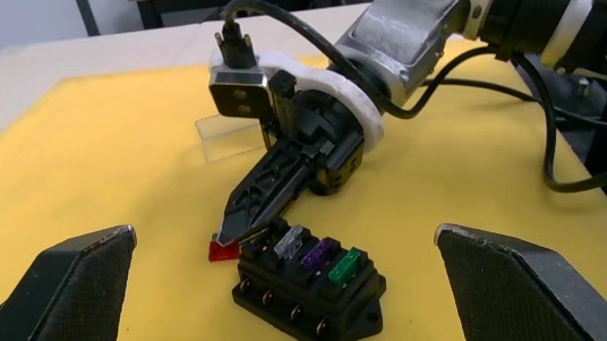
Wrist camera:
Input: 21 millimetres of clearance, enough for the fuse box at (x=308, y=284)?
Output: No.
Input: Give the true size of the fuse box at (x=308, y=284) along its longest axis. A rough figure will do. Spell it out.
Output: Seventy-one millimetres.
Input: Range to the red fuse at (x=223, y=250)? A rough figure will do. Spell it out.
Output: Two hundred forty-nine millimetres.
